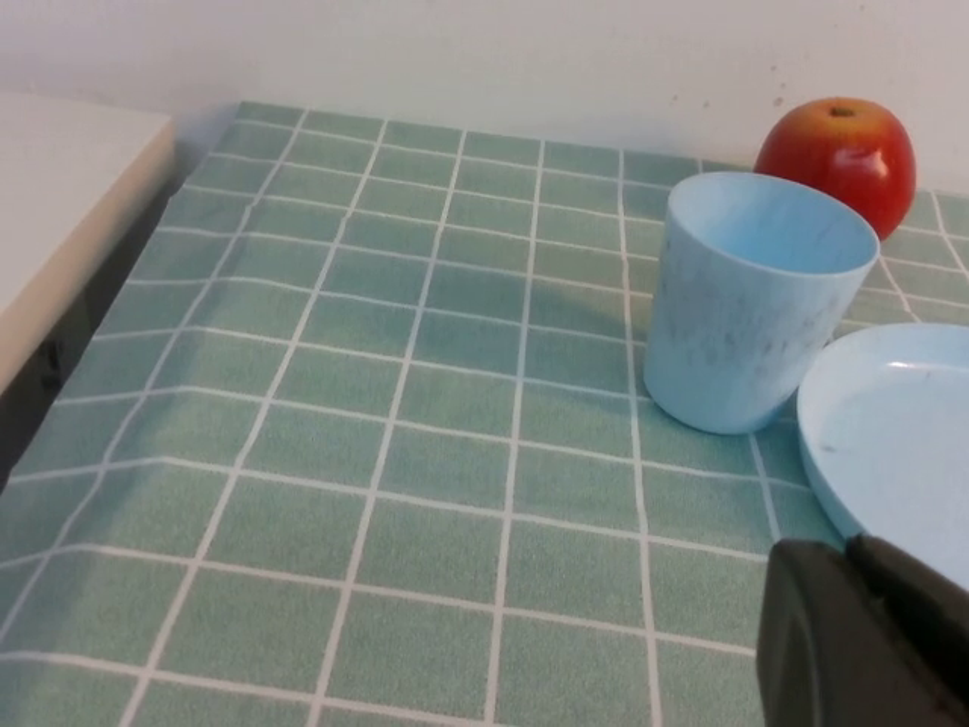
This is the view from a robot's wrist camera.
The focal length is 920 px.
**Question:** Tell me how far into the scene the white ledge @ x=61, y=212 sits, measured from the camera. Report lengths in meters.
**Answer:** 0.458 m.

**Question:** What's the grasp width for the cup @ x=753, y=305? Report lengths in meters.
**Answer:** 0.070 m.

**Question:** What size is the cup @ x=753, y=305 along its longest edge? Report lengths in meters.
**Answer:** 0.107 m.

